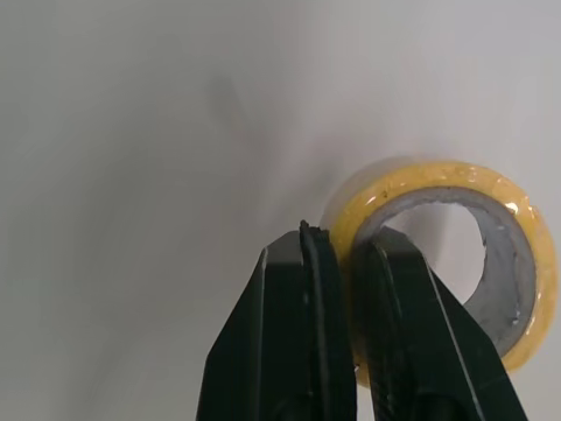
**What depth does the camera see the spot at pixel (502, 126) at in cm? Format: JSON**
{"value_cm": 11.5}

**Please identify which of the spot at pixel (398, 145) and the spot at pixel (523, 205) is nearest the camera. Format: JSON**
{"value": "spot at pixel (523, 205)"}

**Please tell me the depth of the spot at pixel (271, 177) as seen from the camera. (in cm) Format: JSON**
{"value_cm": 11.4}

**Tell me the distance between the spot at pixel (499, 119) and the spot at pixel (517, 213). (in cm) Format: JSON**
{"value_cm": 4.0}

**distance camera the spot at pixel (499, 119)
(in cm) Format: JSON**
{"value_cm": 11.5}

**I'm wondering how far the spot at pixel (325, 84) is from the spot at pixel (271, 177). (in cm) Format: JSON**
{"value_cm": 2.7}

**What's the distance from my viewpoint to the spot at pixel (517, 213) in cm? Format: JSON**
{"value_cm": 8.6}

